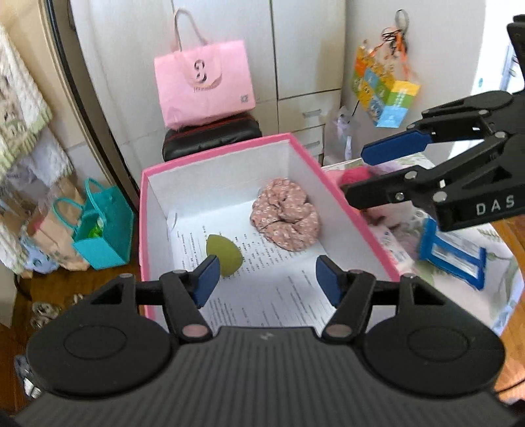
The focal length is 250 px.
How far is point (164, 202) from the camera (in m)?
0.331
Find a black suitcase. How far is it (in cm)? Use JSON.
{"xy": [213, 140], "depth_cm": 79.3}
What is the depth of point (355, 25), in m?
0.796
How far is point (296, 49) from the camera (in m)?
0.860
